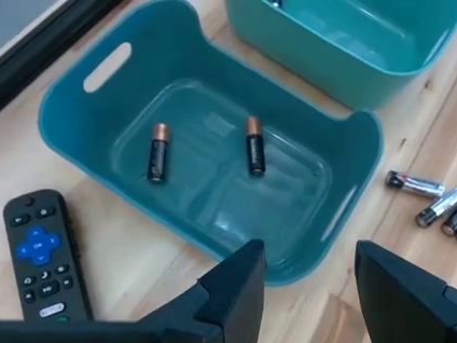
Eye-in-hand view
remaining fingertip advance to the blue button seen at [41, 254]?
A) 0.216 m B) 0.118 m

B) 0.118 m

Is the blue button seen at [41, 254] found on the right side of the jaws from the camera's view?
A) No B) Yes

A) No

